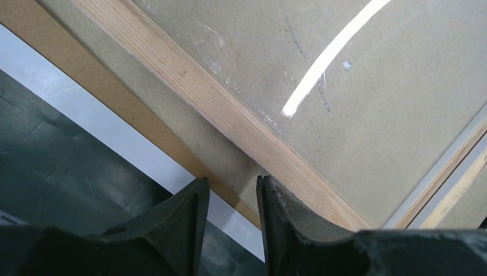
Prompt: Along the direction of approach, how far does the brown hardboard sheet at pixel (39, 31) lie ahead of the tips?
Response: 28 mm forward.

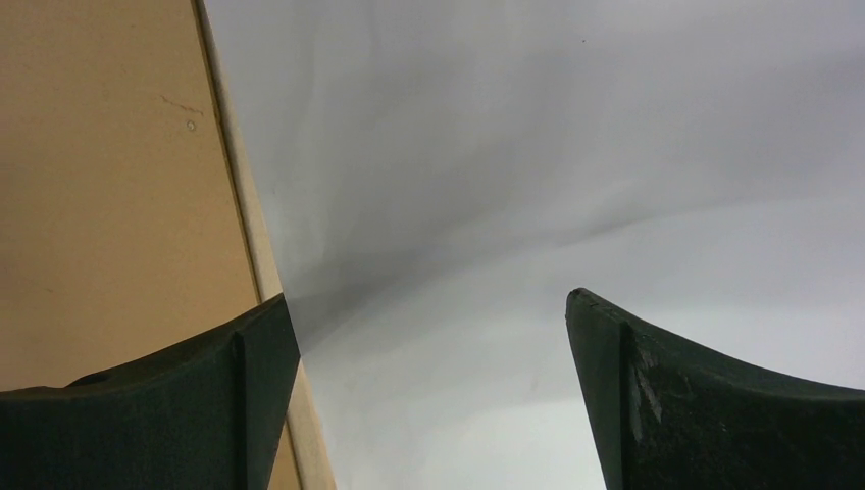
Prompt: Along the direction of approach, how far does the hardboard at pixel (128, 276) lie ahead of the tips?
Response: 67 mm forward.

